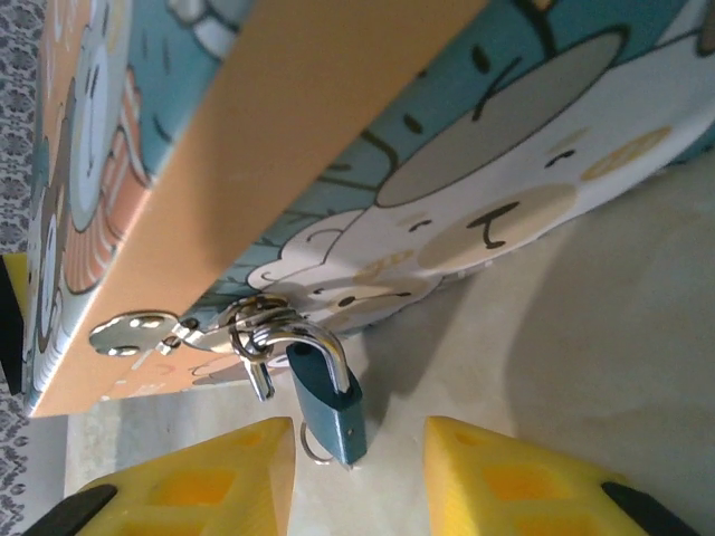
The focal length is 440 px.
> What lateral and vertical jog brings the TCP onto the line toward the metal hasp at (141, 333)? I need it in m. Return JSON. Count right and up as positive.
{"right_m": -0.041, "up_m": 0.027}
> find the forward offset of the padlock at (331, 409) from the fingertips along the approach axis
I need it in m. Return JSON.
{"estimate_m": 0.007}
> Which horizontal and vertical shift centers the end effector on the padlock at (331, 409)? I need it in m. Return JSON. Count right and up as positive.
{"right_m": -0.007, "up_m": 0.001}
